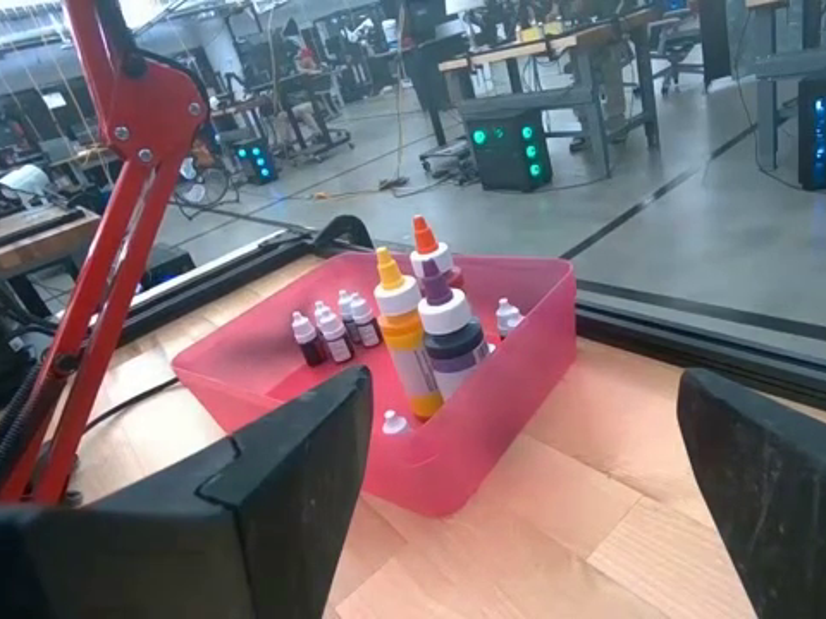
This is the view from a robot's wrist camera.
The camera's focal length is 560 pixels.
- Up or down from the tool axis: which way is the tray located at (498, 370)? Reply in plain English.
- You'd move down.
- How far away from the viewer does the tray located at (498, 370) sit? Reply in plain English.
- Maybe 305 mm.
